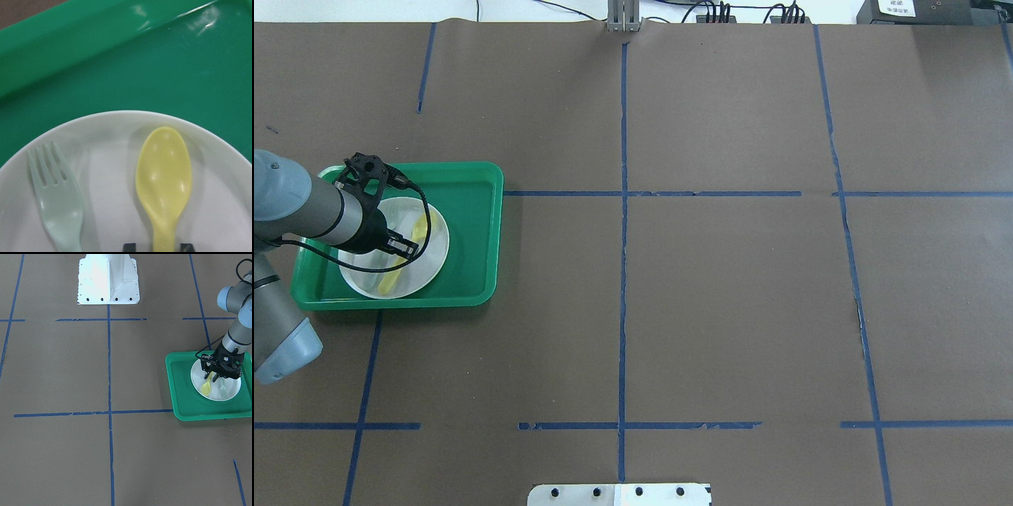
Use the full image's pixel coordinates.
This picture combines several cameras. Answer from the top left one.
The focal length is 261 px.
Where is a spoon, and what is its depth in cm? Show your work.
Location: (163, 175)
Edge pixels: (136, 189), (191, 189)
Size in the image = 191 - 136 = 55 px
Real size ≈ 3.2 cm
Depth = focal length * real size / size in the image = 261 * 3.2 / 55 = 15.2 cm
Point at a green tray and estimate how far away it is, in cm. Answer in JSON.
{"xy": [129, 56], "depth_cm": 17.7}
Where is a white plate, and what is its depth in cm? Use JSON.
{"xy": [241, 207], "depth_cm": 15.3}
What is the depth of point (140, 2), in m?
0.16
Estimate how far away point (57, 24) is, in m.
0.15
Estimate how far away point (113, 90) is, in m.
0.17
